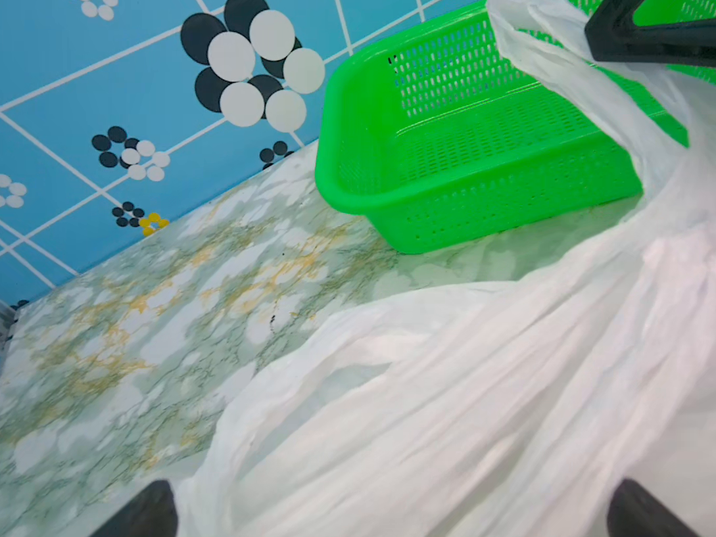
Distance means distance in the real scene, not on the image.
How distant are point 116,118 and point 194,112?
0.089 metres

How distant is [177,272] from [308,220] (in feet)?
0.545

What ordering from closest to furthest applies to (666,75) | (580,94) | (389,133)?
(666,75) → (580,94) → (389,133)

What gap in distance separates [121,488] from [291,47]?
0.481 meters

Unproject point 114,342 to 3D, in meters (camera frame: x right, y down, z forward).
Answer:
(-0.256, 0.071, 0.493)

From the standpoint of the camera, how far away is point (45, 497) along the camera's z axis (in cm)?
39.7

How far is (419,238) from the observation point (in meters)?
0.375

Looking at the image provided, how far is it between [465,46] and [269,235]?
0.952 feet

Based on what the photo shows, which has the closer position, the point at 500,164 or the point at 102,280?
the point at 500,164

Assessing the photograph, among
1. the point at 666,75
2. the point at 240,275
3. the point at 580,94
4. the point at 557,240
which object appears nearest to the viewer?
the point at 666,75

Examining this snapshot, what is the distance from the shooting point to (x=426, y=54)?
0.477m

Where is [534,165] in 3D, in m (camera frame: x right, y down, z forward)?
(0.124, -0.068, 0.300)

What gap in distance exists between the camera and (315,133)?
2.088 ft

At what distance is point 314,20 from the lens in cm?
55.4

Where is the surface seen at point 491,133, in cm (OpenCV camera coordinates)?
(14.5, -13.7, 46.0)

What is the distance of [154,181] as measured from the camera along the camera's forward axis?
1.997 feet

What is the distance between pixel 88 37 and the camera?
0.500 meters

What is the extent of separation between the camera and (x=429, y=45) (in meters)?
0.471

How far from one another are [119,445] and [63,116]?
1.199ft

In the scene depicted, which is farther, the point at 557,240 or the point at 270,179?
the point at 270,179

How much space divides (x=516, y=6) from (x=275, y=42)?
43.0 centimetres

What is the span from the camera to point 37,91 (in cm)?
51.5

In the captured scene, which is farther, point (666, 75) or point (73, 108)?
point (73, 108)
